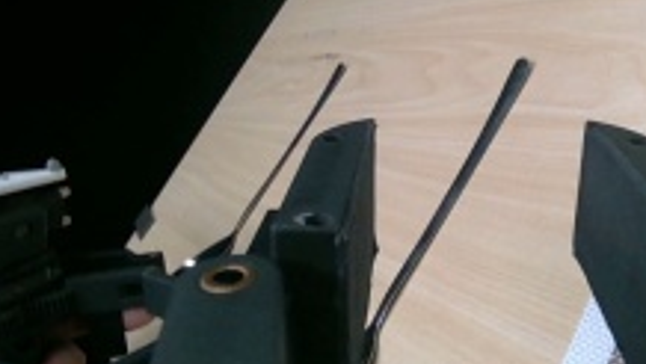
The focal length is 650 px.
- I want to know how far the spoon handle @ (454, 182) is from the point at (478, 4).
A) 4.7 inches
B) 2.7 inches
C) 1.5 inches
D) 0.9 inches
- A
- I want to know how far the point at (603, 134) is from the point at (428, 19).
A) 43.0 inches
B) 11.9 inches
C) 81.6 inches
D) 22.7 inches
- B
- I want to know how far the point at (238, 303) is from the point at (78, 179).
A) 46.6 inches
B) 32.5 inches
- A
